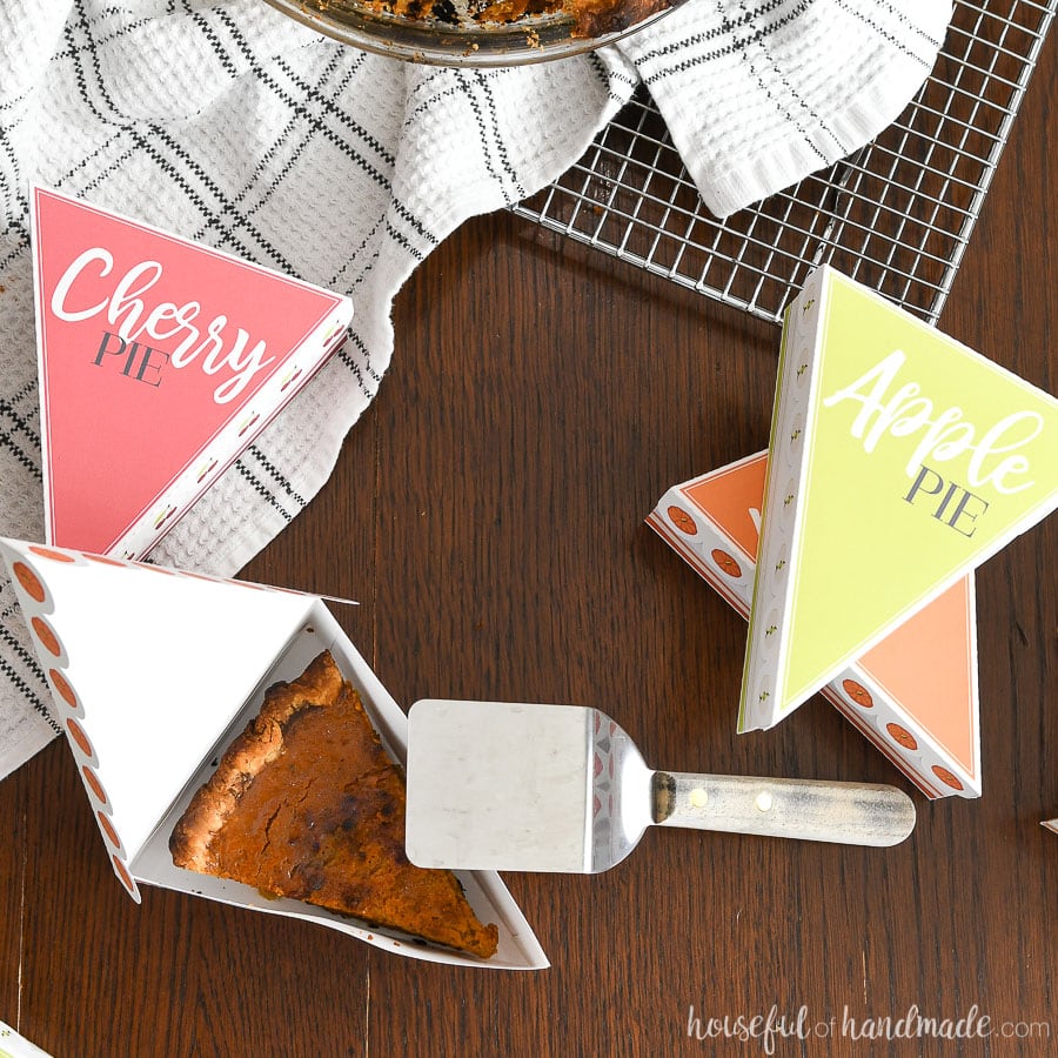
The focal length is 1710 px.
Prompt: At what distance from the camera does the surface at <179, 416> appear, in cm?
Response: About 63.5 cm from the camera.

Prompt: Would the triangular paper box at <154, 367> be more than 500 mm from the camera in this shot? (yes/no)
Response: yes

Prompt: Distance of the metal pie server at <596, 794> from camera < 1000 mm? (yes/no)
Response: yes

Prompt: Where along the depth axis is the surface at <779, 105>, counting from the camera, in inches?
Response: Around 26.8 in.

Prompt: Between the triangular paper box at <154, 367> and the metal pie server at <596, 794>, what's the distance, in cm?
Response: About 22.7 cm apart.

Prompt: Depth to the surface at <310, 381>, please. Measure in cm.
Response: I'd estimate 68.5 cm.

